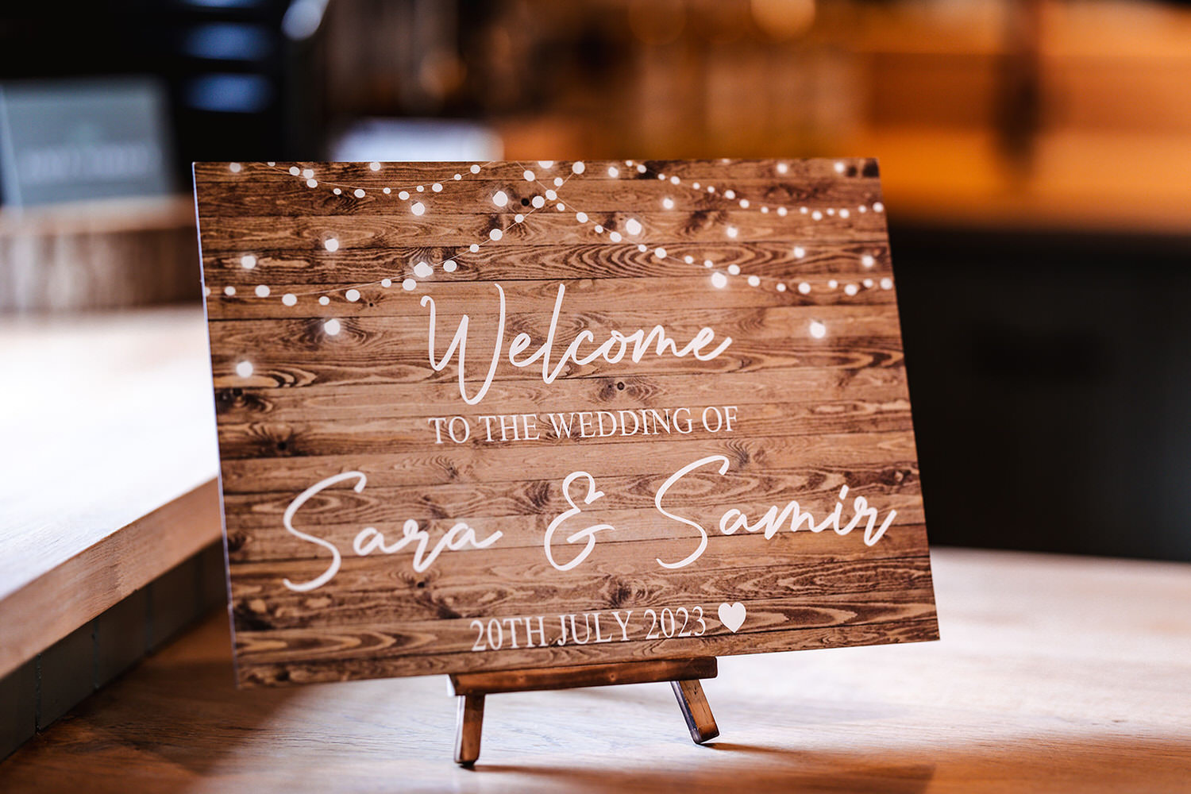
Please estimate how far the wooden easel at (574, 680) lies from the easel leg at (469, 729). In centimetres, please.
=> 7.0 centimetres
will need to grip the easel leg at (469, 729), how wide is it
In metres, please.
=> 0.015 metres
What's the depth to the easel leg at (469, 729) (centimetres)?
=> 92.1 centimetres
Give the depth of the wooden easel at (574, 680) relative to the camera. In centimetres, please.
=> 90.8 centimetres
